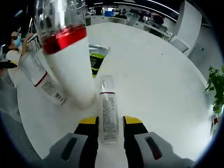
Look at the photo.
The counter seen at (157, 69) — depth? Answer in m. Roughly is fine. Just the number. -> 0.22
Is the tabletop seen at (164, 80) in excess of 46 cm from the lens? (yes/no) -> no
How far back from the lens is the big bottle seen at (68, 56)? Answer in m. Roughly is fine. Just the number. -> 0.05
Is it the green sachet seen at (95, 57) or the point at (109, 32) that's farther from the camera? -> point at (109, 32)
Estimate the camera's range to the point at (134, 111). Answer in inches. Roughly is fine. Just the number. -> 5
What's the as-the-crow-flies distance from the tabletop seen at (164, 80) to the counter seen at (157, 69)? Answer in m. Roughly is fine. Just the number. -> 0.05
